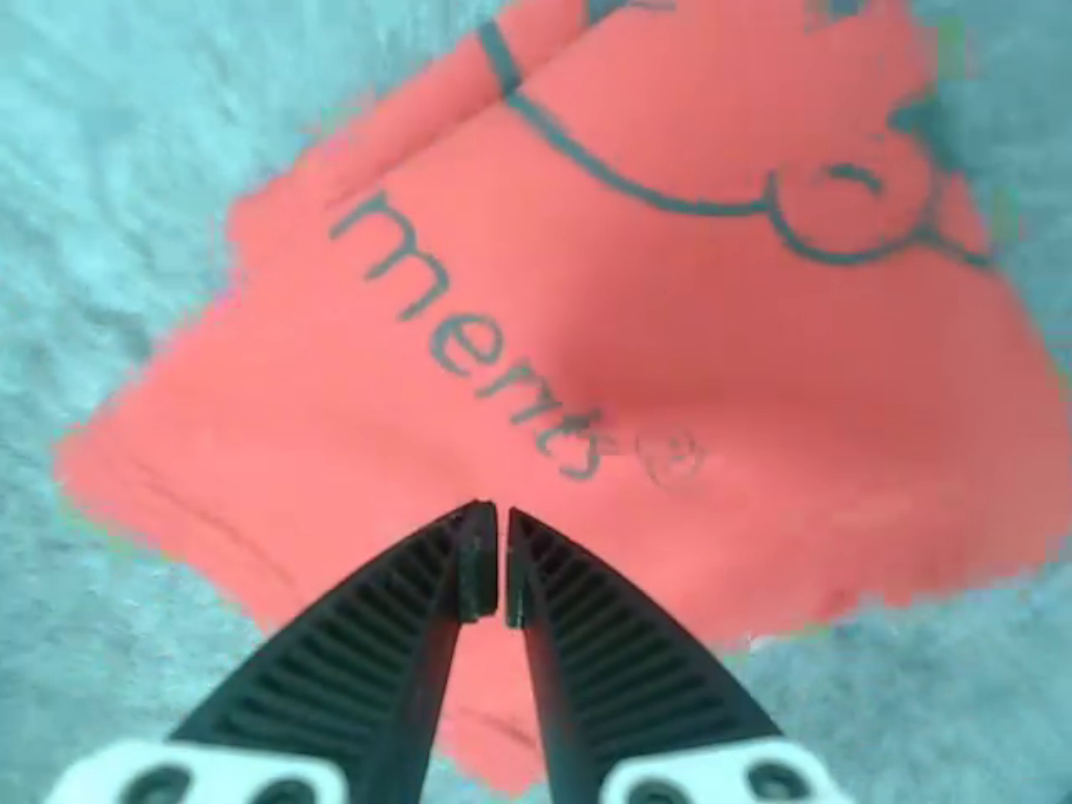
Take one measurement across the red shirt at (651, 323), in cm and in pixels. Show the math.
Physical size: about 17.9 cm
Edges: (195, 323), (1029, 323)
Apparent size = 1029 - 195 = 834 px
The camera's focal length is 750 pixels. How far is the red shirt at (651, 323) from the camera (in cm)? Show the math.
Depth = focal length * physical size / apparent size = 750 * 17.9 / 834 = 16.1 cm
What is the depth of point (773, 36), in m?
0.14
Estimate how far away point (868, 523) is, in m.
0.18
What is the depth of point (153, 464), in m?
0.18
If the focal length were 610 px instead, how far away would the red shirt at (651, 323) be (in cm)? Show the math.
Depth = focal length * physical size / apparent size = 610 * 17.9 / 834 = 13.1 cm
